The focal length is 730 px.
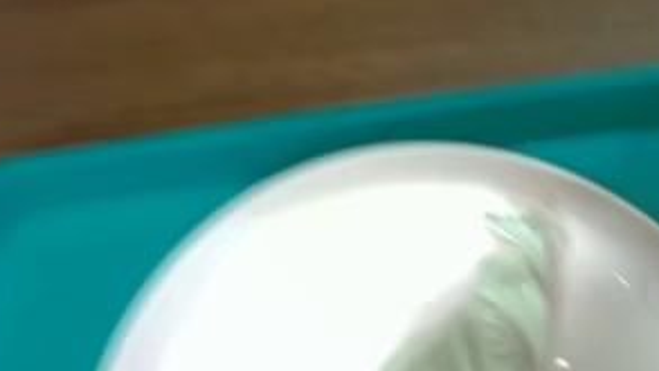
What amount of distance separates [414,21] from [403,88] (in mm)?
22

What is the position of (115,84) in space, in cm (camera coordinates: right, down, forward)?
(-7.0, -3.4, 26.3)

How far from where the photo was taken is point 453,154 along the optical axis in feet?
0.612

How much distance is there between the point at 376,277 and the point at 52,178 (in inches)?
4.46

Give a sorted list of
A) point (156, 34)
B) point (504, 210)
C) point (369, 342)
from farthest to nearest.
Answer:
point (156, 34) → point (369, 342) → point (504, 210)

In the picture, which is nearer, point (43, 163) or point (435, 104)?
point (435, 104)

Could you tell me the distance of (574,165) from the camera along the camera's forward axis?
195mm

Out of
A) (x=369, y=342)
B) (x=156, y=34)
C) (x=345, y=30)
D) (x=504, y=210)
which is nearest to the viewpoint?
(x=504, y=210)

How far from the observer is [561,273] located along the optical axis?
17.8cm

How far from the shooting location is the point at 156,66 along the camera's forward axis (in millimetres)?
258

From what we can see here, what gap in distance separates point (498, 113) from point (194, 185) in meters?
0.099

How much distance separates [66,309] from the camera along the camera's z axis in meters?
0.253

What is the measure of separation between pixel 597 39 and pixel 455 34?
0.139ft

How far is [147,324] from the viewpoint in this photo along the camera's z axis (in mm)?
213

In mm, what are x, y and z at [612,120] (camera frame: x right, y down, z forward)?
(77, -18, 189)

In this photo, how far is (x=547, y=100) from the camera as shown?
7.54 inches

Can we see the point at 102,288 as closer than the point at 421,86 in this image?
No

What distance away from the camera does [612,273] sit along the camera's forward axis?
0.171m

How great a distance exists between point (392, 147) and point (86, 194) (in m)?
0.110

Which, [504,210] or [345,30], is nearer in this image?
[504,210]

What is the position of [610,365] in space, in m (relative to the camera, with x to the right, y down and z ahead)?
(0.071, 0.046, 0.175)

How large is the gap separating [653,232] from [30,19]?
0.227m

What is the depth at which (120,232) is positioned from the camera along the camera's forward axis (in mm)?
250
